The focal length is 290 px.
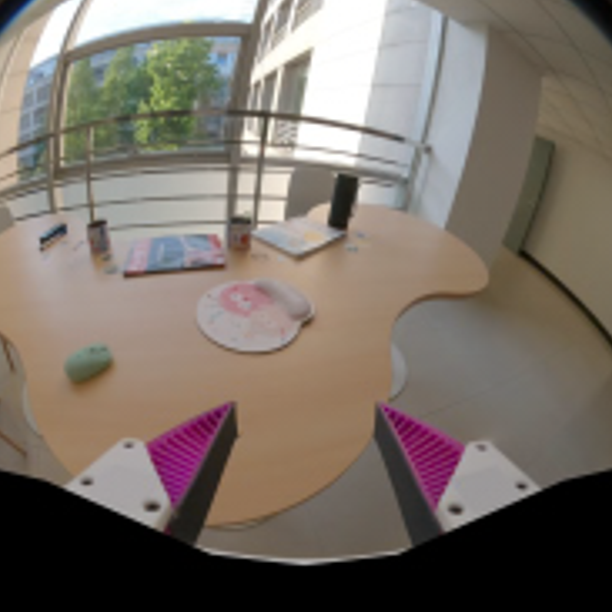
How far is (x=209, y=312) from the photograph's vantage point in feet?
1.908

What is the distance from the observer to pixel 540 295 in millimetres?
2919

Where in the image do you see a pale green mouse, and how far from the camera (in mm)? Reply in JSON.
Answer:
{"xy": [88, 362], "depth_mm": 389}

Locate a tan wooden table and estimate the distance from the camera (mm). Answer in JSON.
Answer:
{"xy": [132, 396], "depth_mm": 393}

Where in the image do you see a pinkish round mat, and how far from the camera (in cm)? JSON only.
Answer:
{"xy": [255, 316], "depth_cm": 60.0}

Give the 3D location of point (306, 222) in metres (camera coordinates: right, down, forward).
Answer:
(0.000, -0.307, 1.047)

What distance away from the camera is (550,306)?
275.2cm

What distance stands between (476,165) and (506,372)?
1603 millimetres

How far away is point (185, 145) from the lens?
5.698 ft

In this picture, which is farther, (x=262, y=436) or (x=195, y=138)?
(x=195, y=138)

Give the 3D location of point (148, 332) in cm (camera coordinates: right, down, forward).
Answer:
(-30.5, 5.3, 50.9)

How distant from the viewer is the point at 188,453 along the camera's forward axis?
0.101 m

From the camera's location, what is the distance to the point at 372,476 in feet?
3.579

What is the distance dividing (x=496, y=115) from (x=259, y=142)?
1.925 metres

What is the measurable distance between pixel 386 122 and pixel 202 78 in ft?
6.182

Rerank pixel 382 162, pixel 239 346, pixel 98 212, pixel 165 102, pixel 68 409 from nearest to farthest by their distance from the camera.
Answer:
pixel 68 409, pixel 239 346, pixel 165 102, pixel 98 212, pixel 382 162

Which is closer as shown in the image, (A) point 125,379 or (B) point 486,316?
(A) point 125,379

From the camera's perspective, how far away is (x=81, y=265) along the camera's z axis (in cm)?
63.9

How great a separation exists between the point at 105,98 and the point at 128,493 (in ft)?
7.790

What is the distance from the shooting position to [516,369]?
174.2 centimetres
